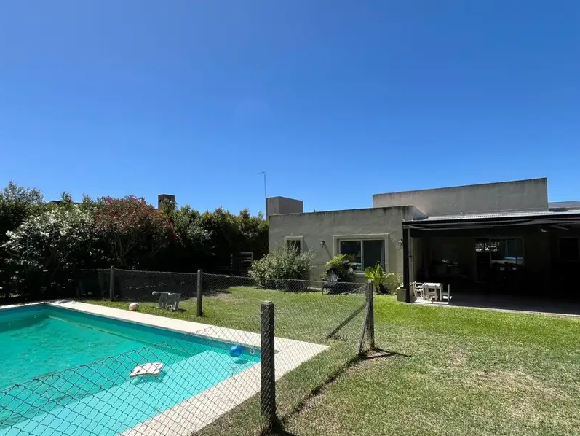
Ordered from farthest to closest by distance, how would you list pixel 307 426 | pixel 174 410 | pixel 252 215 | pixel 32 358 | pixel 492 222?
1. pixel 252 215
2. pixel 492 222
3. pixel 32 358
4. pixel 174 410
5. pixel 307 426

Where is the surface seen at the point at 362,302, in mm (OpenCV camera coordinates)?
(2066, 2394, 8723)

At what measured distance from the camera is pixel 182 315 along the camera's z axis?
32.3 feet

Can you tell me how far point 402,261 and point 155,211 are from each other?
11698 millimetres

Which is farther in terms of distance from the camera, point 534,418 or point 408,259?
point 408,259

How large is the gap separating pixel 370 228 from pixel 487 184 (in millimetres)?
6205

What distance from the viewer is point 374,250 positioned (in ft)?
48.3

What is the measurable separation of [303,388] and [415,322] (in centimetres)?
492

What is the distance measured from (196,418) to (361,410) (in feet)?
6.44

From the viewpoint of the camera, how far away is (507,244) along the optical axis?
48.5 feet

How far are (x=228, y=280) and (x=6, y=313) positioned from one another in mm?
9617

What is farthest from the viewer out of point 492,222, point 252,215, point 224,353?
point 252,215

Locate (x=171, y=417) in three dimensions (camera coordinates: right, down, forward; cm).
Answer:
(-140, 239, 378)

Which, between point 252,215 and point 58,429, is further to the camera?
point 252,215

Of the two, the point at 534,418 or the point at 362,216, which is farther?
the point at 362,216

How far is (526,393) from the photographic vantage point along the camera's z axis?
401cm

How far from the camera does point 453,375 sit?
463 cm

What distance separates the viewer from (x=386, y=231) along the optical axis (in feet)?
46.7

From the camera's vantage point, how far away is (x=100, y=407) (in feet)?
16.9

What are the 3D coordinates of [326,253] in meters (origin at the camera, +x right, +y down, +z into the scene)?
(1.89, 1.86, 15.93)

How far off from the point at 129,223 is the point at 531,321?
14.9 metres

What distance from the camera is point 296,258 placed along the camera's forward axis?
15.5 metres

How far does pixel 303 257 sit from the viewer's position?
1567 cm
